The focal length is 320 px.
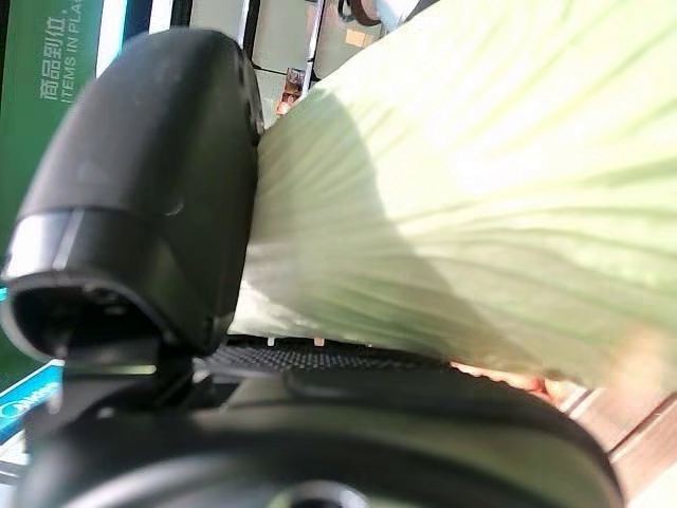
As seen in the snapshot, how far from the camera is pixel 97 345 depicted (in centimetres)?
5.5

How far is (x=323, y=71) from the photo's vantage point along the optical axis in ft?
7.01

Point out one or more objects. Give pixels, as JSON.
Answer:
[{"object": "ribbed leaves", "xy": [476, 191]}]

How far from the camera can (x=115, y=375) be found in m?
0.05

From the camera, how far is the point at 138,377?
0.172 feet

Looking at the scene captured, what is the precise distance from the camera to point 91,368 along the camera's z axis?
2.11 inches

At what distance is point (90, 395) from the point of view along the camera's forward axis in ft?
0.17

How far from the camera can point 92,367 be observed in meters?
0.05
